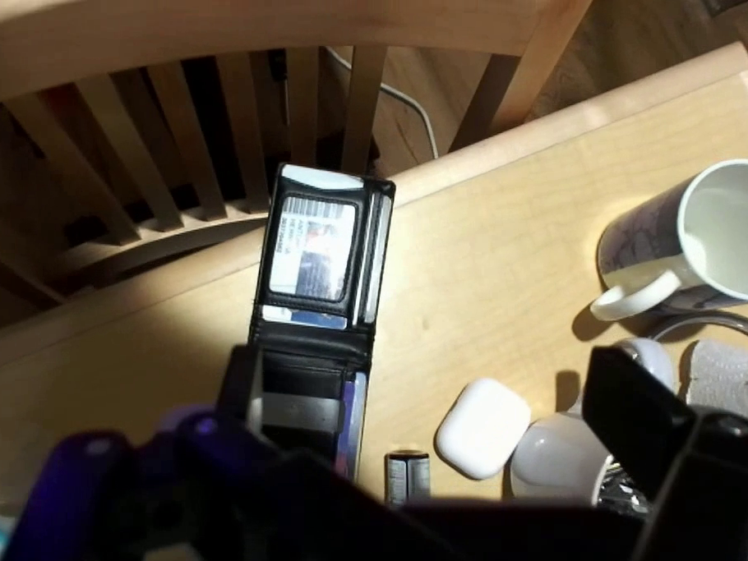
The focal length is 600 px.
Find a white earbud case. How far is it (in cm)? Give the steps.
Location: (484, 428)
Edges: (456, 470), (508, 387)
Apparent span = √((508 - 456)² + (470 - 387)²) = 98 px
Physical span ≈ 6.3 cm
Distance from the camera = focal length × physical span / apparent span = 600 × 6.3 / 98 = 38.6 cm
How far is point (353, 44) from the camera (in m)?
0.384
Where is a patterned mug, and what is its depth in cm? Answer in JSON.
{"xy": [641, 239], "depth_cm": 36.5}
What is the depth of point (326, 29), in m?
0.365
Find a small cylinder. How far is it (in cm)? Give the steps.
Location: (408, 476)
Edges: (384, 478), (430, 478)
Apparent span = 430 - 384 = 46 px
Physical span ≈ 2.9 cm
Distance from the camera = focal length × physical span / apparent span = 600 × 2.9 / 46 = 37.8 cm
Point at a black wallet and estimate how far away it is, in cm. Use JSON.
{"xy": [312, 337], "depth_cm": 38.6}
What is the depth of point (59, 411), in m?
0.385
